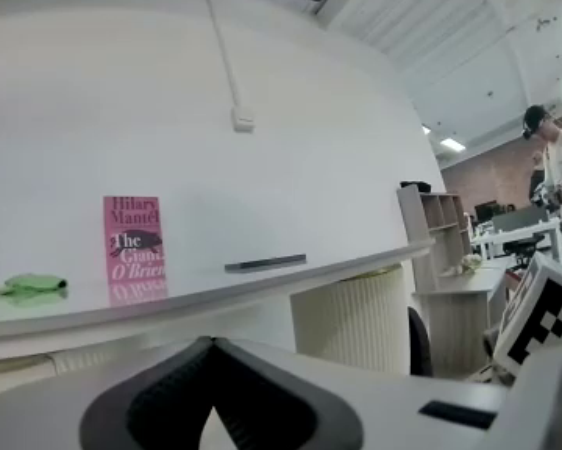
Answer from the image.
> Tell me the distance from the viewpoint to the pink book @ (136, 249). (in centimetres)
That's 53.6 cm.
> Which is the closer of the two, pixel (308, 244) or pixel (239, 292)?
Pixel (239, 292), by the look of it.
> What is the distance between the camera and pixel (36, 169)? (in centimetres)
Maybe 44.7 cm.
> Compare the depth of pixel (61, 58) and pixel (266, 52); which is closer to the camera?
Closer: pixel (61, 58)
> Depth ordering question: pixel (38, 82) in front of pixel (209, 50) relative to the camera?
Yep
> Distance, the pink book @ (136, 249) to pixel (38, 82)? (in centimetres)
76.0 cm
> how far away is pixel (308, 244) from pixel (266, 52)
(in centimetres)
Estimated: 103.3 cm.
